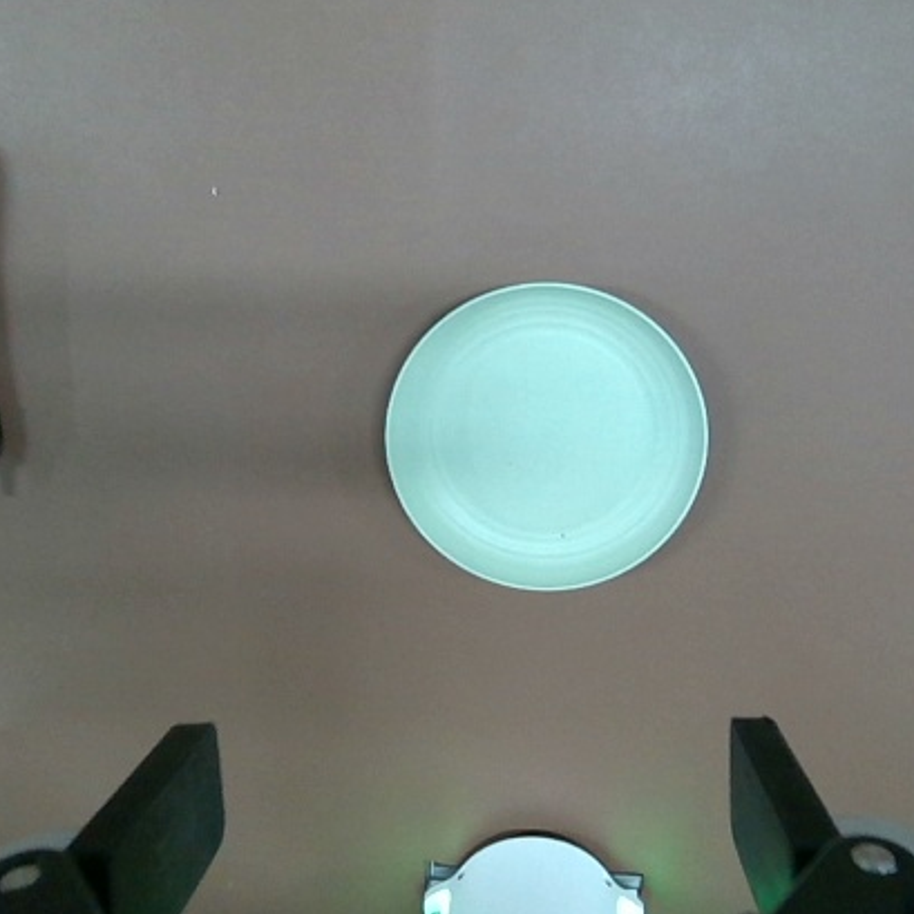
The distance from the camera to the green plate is 622 millimeters.
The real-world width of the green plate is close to 225 millimeters.
